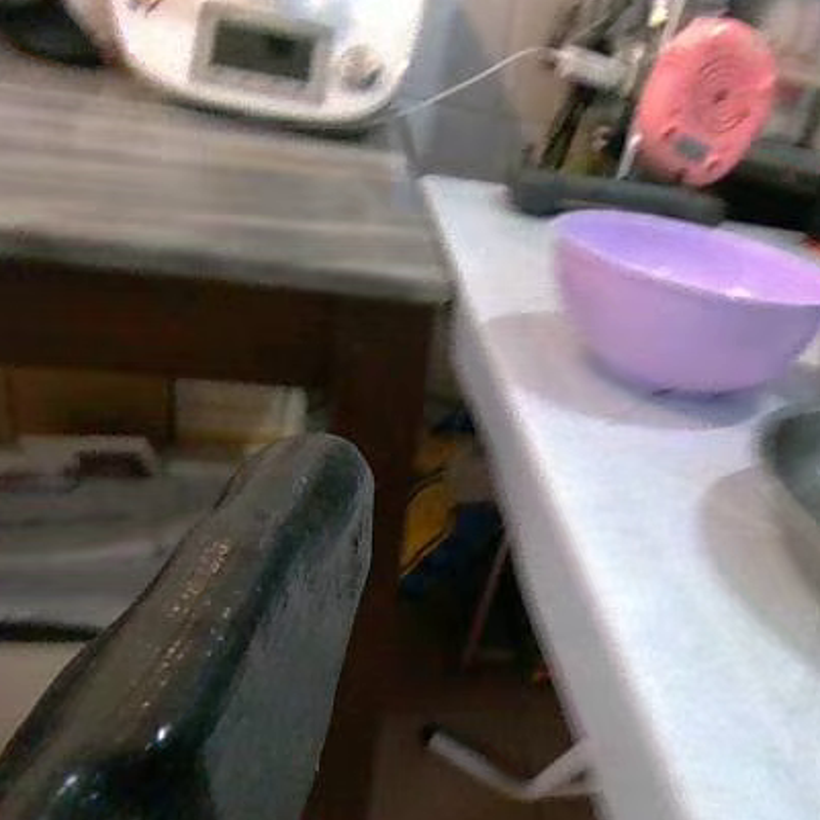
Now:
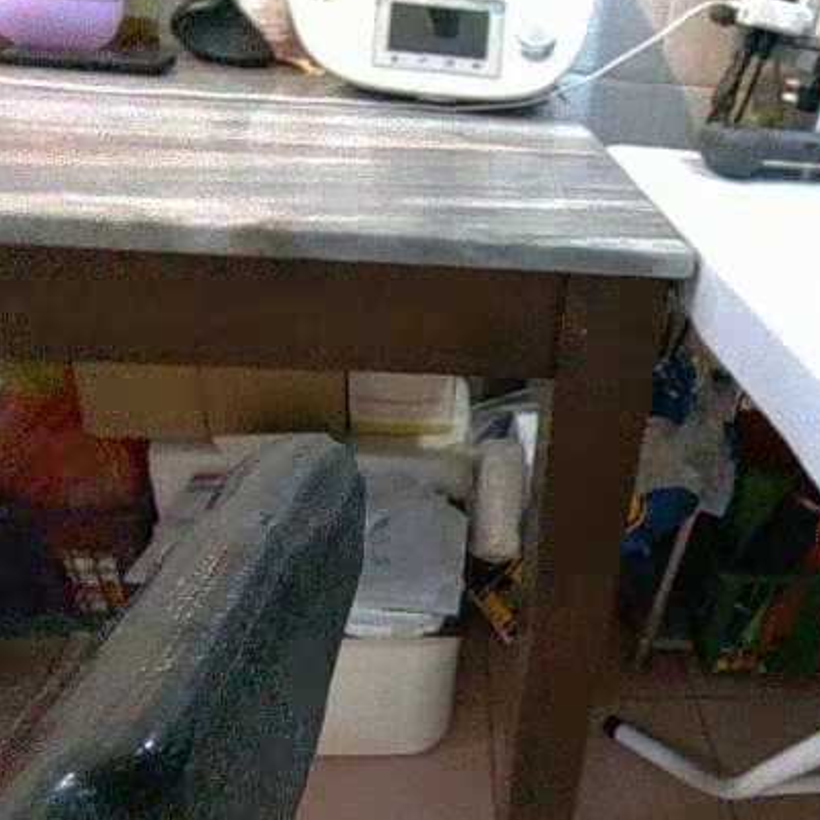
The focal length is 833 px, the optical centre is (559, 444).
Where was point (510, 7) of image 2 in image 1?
[337, 34]
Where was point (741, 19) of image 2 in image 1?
[561, 67]
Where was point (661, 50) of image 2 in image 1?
[498, 85]
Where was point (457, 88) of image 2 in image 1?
[278, 108]
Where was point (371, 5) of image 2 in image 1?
[196, 18]
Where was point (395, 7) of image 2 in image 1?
[221, 23]
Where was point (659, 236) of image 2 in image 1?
[423, 263]
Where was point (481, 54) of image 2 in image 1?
[305, 77]
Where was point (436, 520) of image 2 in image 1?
hidden
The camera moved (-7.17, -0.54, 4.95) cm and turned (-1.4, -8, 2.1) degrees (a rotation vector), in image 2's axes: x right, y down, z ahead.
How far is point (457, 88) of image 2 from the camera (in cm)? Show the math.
Match in image 1: (278, 108)
Lens distortion: small
With the camera's turn undone = (278, 108) rotated by (1.4, 8, -2.1) degrees = (388, 105)
Shift in x = 388 - 457 = -69 px
Pixels from centre = 388 - 559 = -171 px
Depth = (focal length × move right - pixels from centre × move ahead) / shift = (833 × (-7.17) - (-171) × 4.95) / (-69) = (-5972.61 - (-846.45)) / (-69) = -5126.16 / (-69) = 74.3 cm
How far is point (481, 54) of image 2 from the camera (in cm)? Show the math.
Match in image 1: (305, 77)
Lens distortion: small
With the camera's turn undone = (305, 77) rotated by (1.4, 8, -2.1) degrees = (412, 72)
Shift in x = 412 - 481 = -69 px
Pixels from centre = 412 - 559 = -147 px
Depth = (focal length × move right - pixels from centre × move ahead) / shift = (833 × (-7.17) - (-147) × 4.95) / (-69) = (-5972.61 - (-727.65)) / (-69) = -5244.96 / (-69) = 76.0 cm
